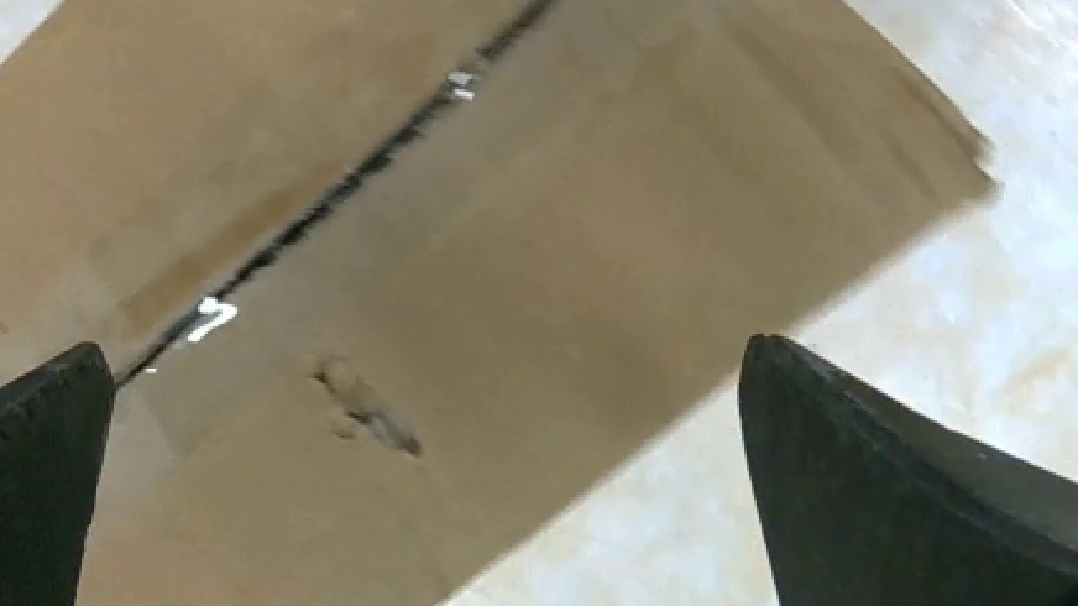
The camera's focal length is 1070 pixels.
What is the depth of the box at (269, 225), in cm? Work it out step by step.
True size ≈ 14.4 cm
Edges: (62, 7), (547, 519)
Size in the image = √((547 − 62)² + (519 − 7)²) = 705 px
Distance = focal length × true size ÷ size in the image = 1070 × 14.4 ÷ 705 = 21.9 cm
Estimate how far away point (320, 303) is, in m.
0.208
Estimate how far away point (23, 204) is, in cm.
22.8
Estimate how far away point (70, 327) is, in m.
0.224
